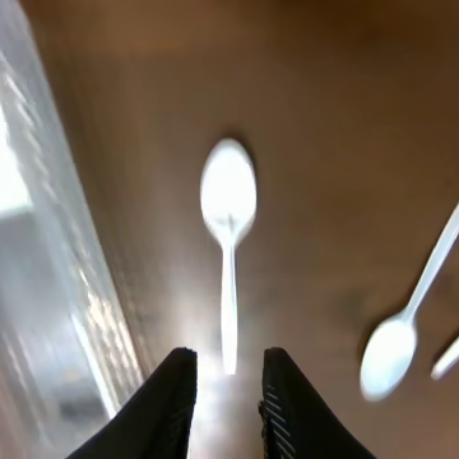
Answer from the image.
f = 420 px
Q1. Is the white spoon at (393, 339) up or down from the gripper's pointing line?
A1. Down.

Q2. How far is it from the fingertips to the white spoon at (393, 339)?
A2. Roughly 9.8 inches.

